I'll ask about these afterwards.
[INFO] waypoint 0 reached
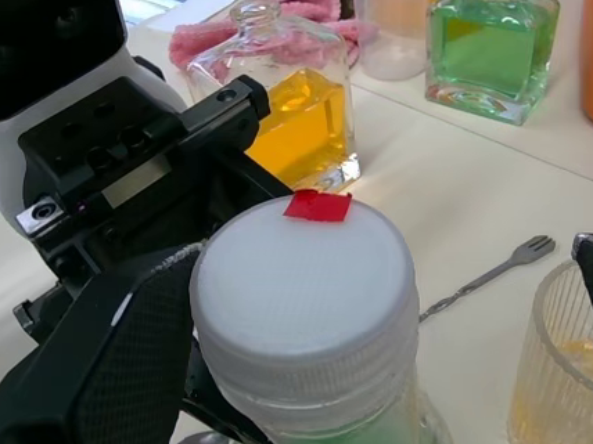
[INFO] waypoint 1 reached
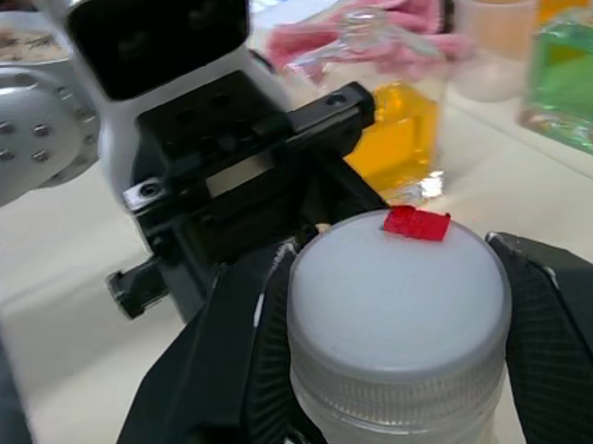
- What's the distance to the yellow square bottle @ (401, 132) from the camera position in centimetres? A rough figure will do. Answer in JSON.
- {"answer_cm": 34}
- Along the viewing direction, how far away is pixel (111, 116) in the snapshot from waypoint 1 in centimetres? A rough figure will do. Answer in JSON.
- {"answer_cm": 15}
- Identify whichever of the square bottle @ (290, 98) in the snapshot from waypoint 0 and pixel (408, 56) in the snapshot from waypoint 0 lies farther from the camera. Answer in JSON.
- {"answer": "pixel (408, 56) in the snapshot from waypoint 0"}
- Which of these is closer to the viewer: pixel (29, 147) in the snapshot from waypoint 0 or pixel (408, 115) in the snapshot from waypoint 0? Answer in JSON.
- {"answer": "pixel (29, 147) in the snapshot from waypoint 0"}
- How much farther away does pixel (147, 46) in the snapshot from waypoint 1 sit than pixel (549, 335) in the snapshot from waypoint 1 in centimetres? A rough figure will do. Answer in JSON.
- {"answer_cm": 5}
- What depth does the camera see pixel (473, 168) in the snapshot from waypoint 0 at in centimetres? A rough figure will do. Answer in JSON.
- {"answer_cm": 40}
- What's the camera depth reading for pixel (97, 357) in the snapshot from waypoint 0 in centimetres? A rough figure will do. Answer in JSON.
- {"answer_cm": 6}
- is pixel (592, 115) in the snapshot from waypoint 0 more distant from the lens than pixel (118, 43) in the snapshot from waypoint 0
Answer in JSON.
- {"answer": true}
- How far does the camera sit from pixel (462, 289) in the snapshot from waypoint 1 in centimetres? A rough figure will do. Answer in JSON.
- {"answer_cm": 8}
